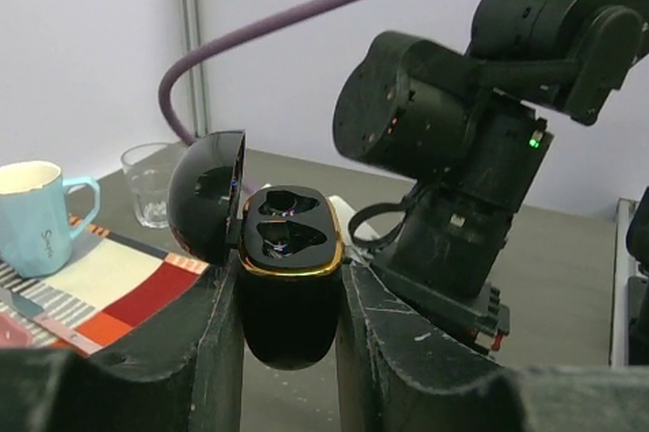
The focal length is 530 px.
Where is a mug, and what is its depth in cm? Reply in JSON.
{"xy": [22, 194], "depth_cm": 52.9}
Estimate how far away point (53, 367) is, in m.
0.036
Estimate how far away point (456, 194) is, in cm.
29.7
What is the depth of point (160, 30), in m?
0.925
